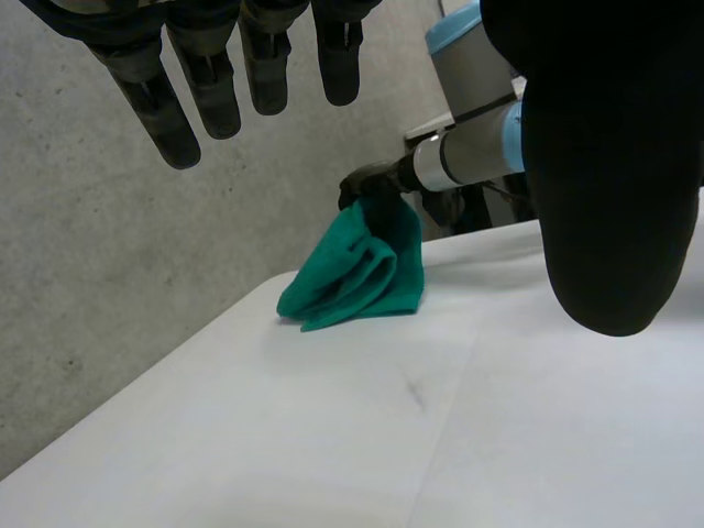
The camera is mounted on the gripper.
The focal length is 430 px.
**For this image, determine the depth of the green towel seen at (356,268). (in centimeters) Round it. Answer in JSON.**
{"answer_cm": 61}

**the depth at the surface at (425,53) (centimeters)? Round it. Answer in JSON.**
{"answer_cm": 206}

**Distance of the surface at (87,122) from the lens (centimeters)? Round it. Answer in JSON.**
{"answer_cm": 68}

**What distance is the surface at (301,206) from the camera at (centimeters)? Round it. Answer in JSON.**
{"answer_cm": 111}

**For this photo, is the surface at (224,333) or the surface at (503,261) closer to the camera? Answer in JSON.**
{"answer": "surface at (503,261)"}

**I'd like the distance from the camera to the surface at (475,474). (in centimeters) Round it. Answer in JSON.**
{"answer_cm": 27}

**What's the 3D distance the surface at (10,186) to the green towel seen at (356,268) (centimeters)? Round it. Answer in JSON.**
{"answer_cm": 49}

